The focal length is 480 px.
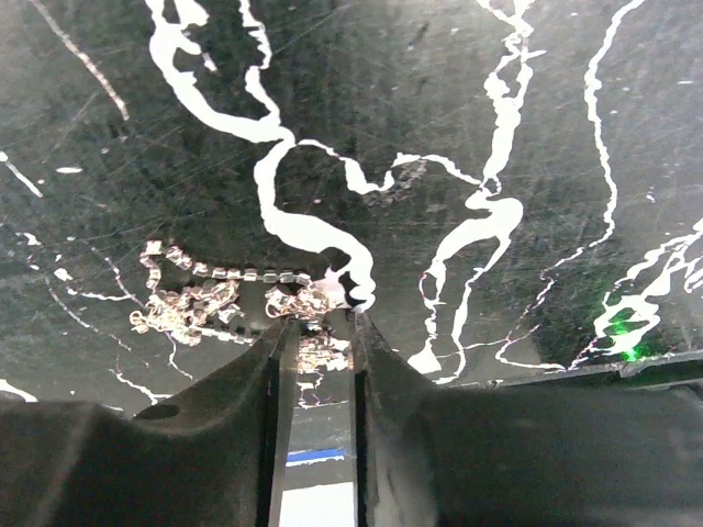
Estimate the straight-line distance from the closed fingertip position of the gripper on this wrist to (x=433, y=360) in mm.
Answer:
55

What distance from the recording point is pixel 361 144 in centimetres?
10.1

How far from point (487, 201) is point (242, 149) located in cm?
6.0

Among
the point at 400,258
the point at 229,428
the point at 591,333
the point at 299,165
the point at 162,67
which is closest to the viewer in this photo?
the point at 229,428

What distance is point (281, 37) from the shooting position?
0.267 feet

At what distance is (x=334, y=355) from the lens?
169mm

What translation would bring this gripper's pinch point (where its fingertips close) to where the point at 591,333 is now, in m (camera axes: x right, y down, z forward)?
(0.100, 0.007, 0.030)

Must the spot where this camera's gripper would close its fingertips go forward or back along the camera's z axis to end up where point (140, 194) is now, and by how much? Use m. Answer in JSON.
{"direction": "back", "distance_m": 0.045}

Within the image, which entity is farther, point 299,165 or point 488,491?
point 299,165

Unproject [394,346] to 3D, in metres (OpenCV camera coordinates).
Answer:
(0.015, 0.030, 0.170)

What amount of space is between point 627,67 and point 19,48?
110mm

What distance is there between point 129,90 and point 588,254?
126 mm

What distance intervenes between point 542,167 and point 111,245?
104 millimetres

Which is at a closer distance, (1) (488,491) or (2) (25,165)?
(1) (488,491)

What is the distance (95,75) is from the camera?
82mm

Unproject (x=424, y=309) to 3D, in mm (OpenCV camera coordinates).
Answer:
(23, 15, 153)

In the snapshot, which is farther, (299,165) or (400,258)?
(400,258)

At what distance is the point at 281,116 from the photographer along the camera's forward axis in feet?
0.30

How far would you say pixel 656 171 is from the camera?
4.61 inches

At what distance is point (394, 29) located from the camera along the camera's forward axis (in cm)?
8.2

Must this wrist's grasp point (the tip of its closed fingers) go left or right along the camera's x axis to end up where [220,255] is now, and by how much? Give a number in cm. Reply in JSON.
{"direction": "left", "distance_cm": 2.4}

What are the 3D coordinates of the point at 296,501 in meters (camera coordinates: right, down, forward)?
(-0.038, 0.161, 0.319)

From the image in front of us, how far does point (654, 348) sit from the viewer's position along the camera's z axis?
0.648 feet

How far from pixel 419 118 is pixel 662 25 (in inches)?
1.84

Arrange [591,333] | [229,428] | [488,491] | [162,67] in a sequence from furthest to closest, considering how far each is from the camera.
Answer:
[591,333] → [162,67] → [229,428] → [488,491]

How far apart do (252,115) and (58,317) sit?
8.9cm

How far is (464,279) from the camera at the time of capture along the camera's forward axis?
143mm
